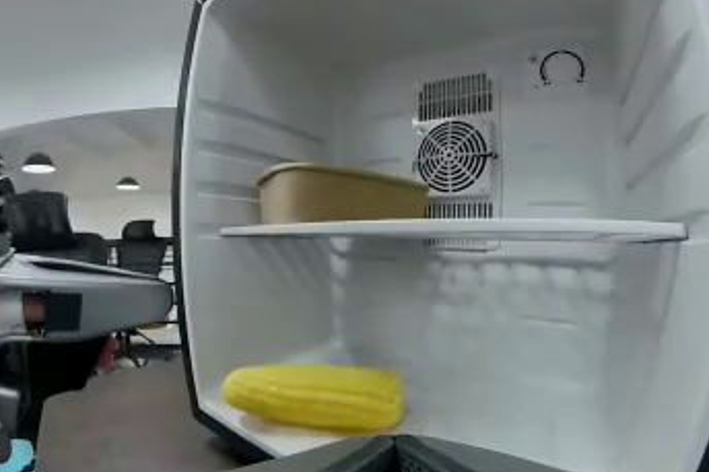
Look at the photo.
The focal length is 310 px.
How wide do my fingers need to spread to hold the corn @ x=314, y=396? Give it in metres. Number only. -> 0.052
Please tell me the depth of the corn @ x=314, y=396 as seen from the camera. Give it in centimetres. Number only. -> 23.0
